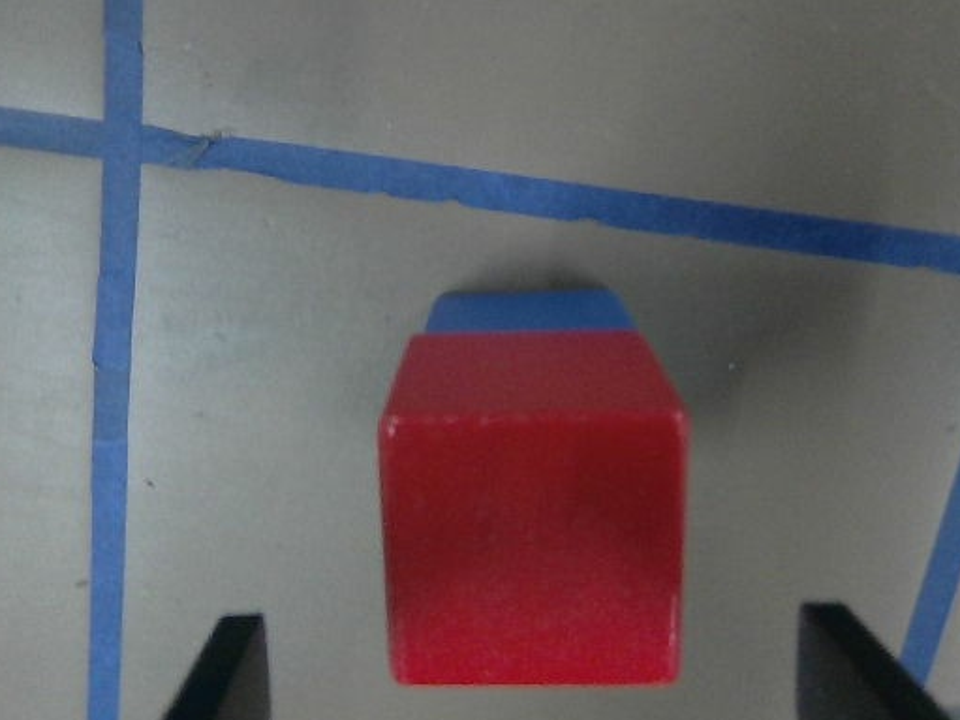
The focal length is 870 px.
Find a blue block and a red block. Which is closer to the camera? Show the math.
Blue block: at (553, 311), depth ≈ 20.9 cm
Red block: at (536, 448), depth ≈ 13.6 cm
Compare the depths: 13.6 < 20.9
Answer: red block
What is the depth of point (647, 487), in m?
0.137
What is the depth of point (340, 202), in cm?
22.7
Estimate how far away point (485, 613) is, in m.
0.142
